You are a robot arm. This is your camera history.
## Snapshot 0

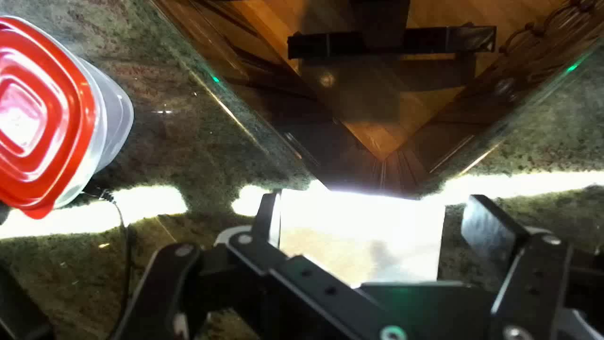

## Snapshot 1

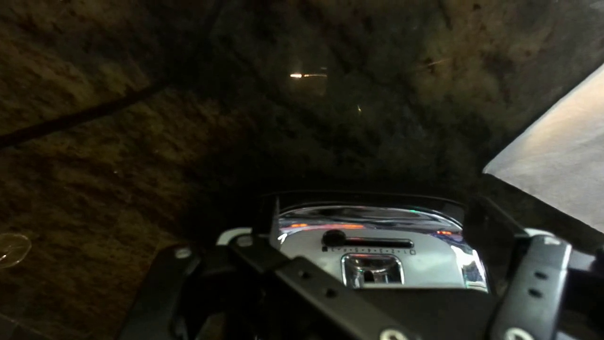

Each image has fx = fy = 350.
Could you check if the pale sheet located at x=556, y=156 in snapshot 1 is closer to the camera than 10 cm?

nope

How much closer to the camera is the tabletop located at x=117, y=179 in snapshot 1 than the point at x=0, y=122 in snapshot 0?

8 cm

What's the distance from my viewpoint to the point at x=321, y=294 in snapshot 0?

~8 cm

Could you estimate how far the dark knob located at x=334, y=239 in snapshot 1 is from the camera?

~20 cm

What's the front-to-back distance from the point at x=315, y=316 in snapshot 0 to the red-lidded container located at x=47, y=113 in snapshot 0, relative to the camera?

~23 cm

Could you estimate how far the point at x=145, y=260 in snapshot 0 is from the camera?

~42 cm

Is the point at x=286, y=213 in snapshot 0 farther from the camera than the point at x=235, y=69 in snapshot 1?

yep

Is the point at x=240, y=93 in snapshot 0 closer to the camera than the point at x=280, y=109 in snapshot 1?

nope

